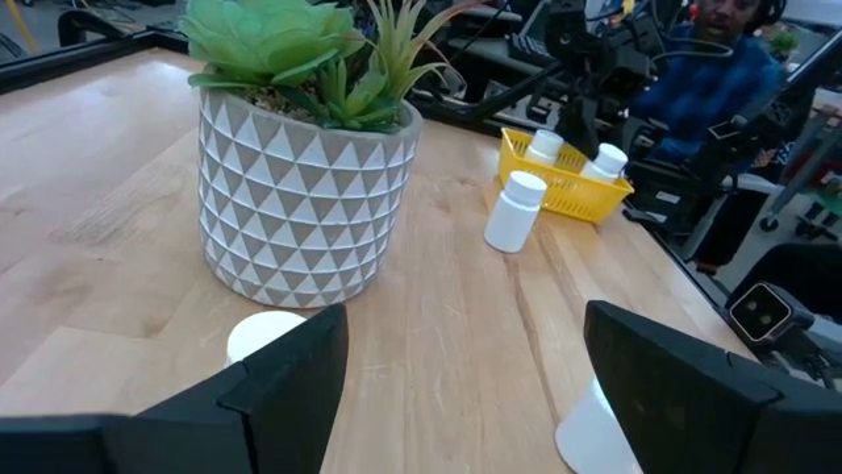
Prompt: Suppose a sheet of paper hides the photo's left half. Would most of the basket located at (583, 198) be hidden?
Response: no

Prompt: To line up the gripper with the cap located at (524, 184), which way, right or left, should the cap located at (524, 184) be moved in the camera's view?
Response: left

